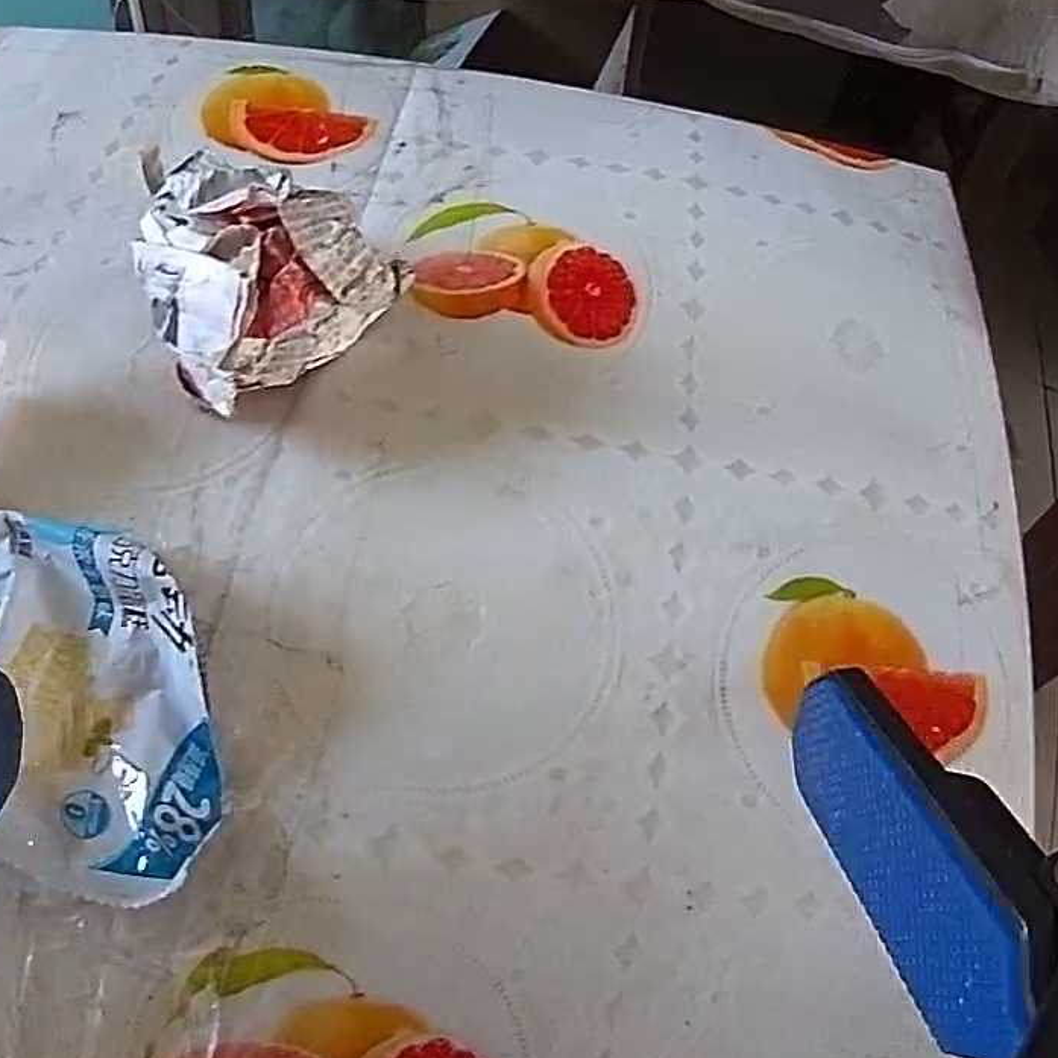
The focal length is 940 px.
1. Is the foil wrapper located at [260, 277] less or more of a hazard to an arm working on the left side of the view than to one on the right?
more
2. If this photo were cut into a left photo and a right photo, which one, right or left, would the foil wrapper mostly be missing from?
right
